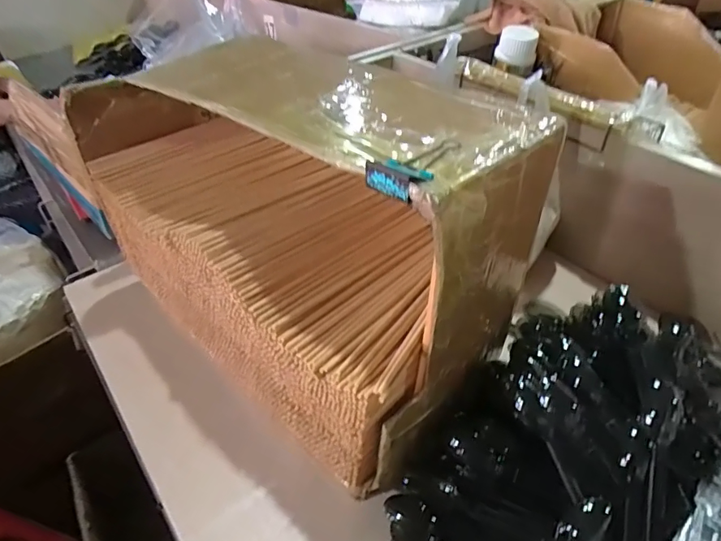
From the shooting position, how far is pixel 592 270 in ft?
2.270

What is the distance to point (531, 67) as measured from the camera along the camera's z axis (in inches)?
35.05

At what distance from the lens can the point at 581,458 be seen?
0.420 metres

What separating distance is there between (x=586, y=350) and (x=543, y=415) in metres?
0.085

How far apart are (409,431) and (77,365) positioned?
0.664 metres

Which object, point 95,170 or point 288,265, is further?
point 95,170

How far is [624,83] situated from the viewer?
2.834 ft

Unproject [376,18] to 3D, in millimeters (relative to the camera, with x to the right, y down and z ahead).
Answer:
(34, -545, 1022)

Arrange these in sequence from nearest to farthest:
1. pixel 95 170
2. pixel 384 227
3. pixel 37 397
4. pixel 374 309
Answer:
1. pixel 374 309
2. pixel 384 227
3. pixel 95 170
4. pixel 37 397

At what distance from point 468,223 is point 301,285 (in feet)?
0.647

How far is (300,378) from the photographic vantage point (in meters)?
0.421

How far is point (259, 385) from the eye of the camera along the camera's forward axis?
499 mm

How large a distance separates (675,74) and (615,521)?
974 mm

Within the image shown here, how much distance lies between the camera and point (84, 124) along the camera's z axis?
57.5cm

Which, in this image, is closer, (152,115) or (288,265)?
(288,265)

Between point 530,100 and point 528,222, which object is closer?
point 528,222

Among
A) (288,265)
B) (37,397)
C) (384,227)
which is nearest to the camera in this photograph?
(288,265)

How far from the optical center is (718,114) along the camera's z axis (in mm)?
689

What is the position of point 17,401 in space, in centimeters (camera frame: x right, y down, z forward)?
(-56.3, 21.5, 77.6)

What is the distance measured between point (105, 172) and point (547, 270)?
0.623m

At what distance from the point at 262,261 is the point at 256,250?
13 millimetres

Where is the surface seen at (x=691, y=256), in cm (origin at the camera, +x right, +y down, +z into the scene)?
(39.8, -1.7, 56.9)

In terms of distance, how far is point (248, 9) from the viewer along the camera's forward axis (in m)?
1.239
